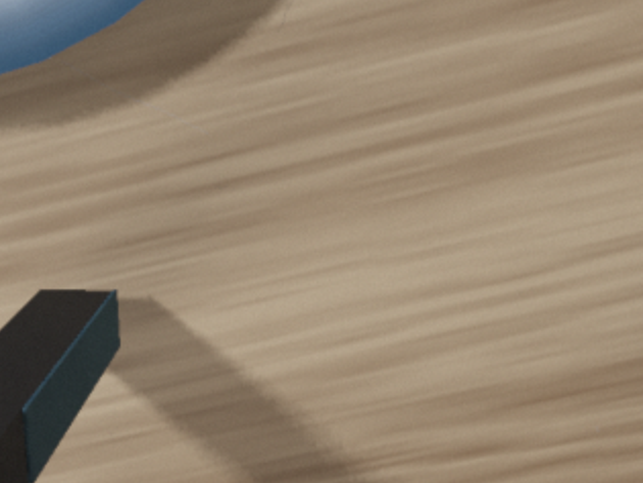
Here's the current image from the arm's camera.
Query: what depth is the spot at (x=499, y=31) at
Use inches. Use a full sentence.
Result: In this image, the depth of the spot at (x=499, y=31) is roughly 5.5 in.
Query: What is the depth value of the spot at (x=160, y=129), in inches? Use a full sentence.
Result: The spot at (x=160, y=129) appears at a camera distance of 5.9 in.
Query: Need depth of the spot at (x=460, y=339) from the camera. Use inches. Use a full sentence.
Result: Measured from the camera, the spot at (x=460, y=339) is 6.3 in away.
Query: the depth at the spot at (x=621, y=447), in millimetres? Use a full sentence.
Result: The spot at (x=621, y=447) appears at a camera distance of 165 mm.
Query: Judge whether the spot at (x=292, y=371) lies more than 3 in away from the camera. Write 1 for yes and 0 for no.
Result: 1
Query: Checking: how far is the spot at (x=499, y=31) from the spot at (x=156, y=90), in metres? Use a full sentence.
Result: distance from the spot at (x=499, y=31) to the spot at (x=156, y=90) is roughly 0.061 m
